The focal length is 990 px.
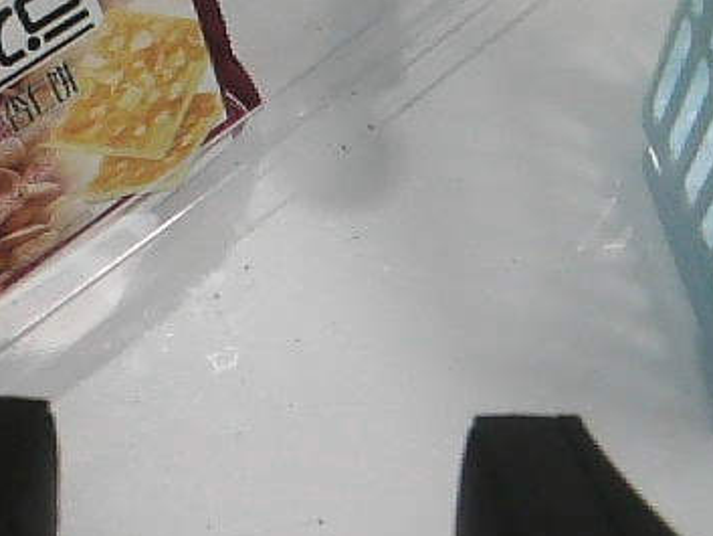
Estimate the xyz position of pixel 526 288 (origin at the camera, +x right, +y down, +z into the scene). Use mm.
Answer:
(65, 8, 390)

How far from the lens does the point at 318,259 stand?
0.390m

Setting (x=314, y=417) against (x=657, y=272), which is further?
(x=657, y=272)

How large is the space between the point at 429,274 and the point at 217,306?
0.275 feet

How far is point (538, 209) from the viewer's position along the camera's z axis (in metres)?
0.409

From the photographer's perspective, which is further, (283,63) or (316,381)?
(283,63)

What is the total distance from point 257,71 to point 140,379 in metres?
0.152

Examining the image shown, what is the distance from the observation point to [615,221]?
408 millimetres

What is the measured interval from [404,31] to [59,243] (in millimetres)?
189

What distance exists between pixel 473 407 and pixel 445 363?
0.019m

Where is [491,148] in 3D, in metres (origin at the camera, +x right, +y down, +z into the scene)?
(0.057, -0.050, 0.422)

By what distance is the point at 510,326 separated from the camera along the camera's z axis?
15.05 inches

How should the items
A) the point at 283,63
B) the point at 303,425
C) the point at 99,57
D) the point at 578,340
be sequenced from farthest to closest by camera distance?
the point at 283,63
the point at 578,340
the point at 303,425
the point at 99,57

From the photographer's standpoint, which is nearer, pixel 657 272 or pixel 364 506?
pixel 364 506

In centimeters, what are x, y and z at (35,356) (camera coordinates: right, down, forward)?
(-11.9, 3.3, 36.1)

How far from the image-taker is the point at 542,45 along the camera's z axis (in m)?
0.452

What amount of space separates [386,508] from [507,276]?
0.105 metres

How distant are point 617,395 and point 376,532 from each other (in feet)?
0.336

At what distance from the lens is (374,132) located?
1.386 ft

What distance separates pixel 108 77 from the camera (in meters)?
0.336

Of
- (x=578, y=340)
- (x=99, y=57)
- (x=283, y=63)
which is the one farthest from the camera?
(x=283, y=63)

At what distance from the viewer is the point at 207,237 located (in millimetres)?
391

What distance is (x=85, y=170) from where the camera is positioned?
34.8cm
